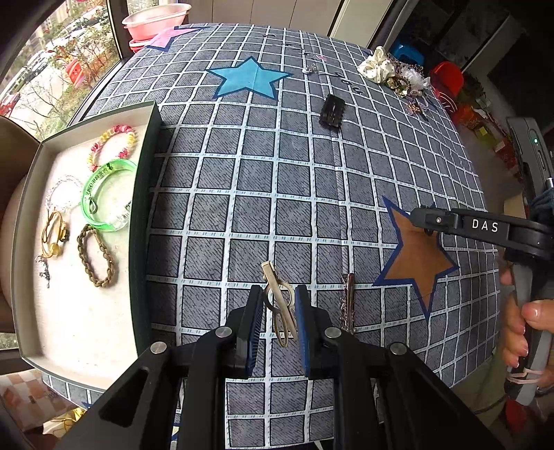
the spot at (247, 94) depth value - 9.4in
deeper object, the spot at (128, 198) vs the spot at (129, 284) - the spot at (128, 198)
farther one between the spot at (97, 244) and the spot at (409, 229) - the spot at (409, 229)
